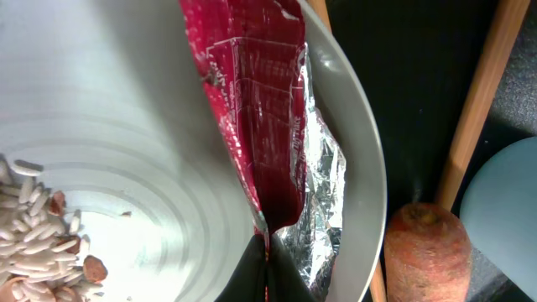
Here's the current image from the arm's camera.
Q1. How far is the white bowl at (106, 120) from the end effector fingertips?
a) 0.064 m
b) 0.040 m
c) 0.167 m
d) 0.104 m
A1. a

Q2. Should the gripper go up or down in the onboard camera view so it's aimed squarely at the wooden stick at (471, 130)?
a) down
b) up
A2. b

Q3. Does the wooden stick at (471, 130) sit on the left-hand side of the gripper in this picture?
a) Yes
b) No
A3. b

Q4. how far ahead of the gripper tips is the wooden stick at (471, 130) along its axis
a) 0.077 m
b) 0.054 m
c) 0.026 m
d) 0.037 m
A4. c

